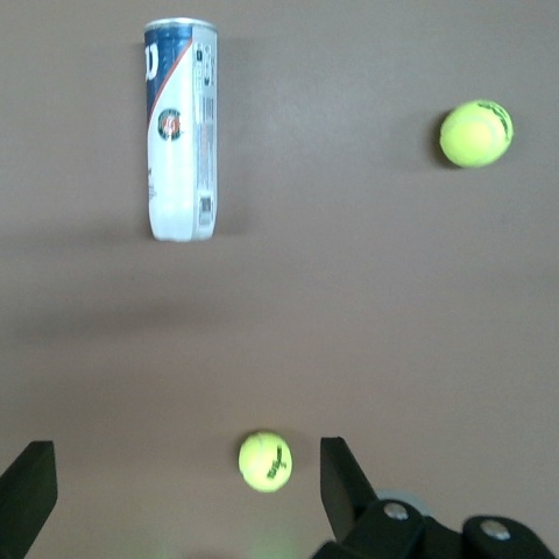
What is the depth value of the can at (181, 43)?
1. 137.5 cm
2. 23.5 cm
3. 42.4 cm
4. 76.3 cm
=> 3
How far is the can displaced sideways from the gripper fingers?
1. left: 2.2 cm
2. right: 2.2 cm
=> 1
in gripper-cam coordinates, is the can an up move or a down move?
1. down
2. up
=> 2
